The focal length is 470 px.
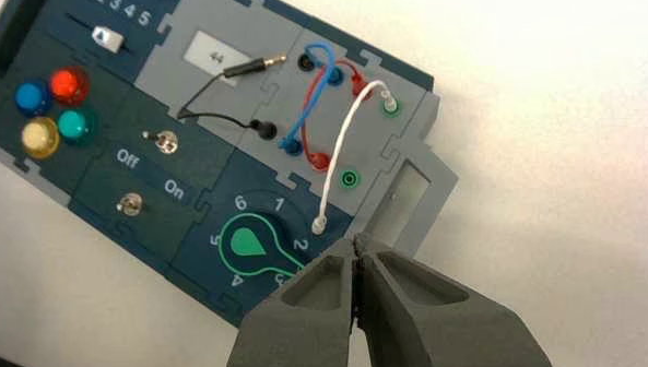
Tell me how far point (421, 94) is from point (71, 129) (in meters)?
0.26

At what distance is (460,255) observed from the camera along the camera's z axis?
0.38 meters

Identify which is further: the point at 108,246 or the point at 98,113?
the point at 108,246

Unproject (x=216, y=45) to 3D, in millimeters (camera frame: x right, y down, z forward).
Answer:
(-80, -104, 345)

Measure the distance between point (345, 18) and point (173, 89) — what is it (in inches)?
6.53

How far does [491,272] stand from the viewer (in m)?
0.38

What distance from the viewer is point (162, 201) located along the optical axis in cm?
34.6

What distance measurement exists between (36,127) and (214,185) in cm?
15.4

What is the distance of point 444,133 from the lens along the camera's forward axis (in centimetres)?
39.1

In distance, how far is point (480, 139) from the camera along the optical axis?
38.4 cm

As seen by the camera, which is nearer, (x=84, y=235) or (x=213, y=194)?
(x=213, y=194)

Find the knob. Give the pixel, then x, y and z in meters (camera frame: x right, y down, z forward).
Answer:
(252, 241), at (-0.047, 0.038, 0.308)

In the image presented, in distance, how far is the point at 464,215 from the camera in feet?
1.26

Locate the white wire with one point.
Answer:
(339, 144)

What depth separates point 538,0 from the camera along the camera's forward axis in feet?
1.24

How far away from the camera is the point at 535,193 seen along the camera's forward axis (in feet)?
1.23

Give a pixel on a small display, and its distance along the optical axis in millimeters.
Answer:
(218, 54), 344 millimeters

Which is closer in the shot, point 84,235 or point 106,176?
point 106,176

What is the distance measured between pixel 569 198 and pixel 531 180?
32 mm

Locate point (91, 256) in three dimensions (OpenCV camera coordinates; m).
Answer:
(-0.226, 0.070, 0.454)
